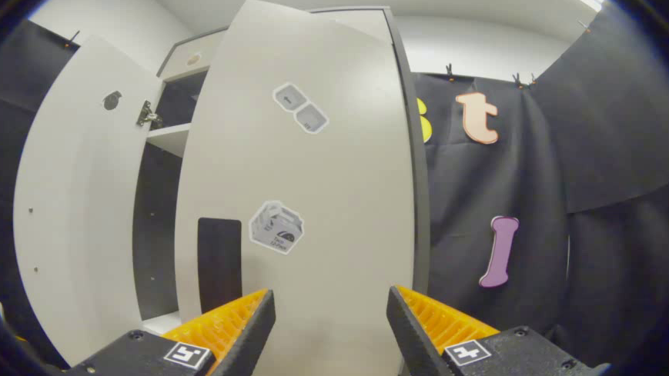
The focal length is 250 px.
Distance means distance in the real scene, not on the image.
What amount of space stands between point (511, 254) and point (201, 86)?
1129 millimetres

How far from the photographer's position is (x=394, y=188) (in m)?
0.29

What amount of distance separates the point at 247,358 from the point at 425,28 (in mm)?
1603

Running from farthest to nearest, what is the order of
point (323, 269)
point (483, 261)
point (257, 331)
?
point (483, 261) > point (323, 269) > point (257, 331)

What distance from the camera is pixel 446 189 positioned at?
2.625 ft

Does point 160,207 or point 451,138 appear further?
point 451,138

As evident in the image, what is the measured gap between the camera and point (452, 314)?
0.10m

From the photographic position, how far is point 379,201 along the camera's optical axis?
281mm

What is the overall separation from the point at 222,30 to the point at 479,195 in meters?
0.96

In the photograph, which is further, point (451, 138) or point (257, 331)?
point (451, 138)

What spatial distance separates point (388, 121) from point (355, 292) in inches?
9.50

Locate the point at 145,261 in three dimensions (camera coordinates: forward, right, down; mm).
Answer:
(385, -398, 175)

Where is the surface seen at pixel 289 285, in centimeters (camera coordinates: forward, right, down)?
(25.1, -5.0, 12.4)

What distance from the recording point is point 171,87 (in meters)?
0.43

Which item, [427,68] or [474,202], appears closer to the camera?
[474,202]

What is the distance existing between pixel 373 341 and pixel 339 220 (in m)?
0.18

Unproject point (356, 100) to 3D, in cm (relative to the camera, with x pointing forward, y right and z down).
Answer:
(30.2, 3.0, -13.0)

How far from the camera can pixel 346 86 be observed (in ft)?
0.99

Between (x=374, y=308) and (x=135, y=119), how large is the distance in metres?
0.55

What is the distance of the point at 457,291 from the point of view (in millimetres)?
721

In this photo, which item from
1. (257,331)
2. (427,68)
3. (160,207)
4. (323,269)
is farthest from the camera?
(427,68)

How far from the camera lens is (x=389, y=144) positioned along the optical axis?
296 mm

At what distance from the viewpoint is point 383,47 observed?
333 mm
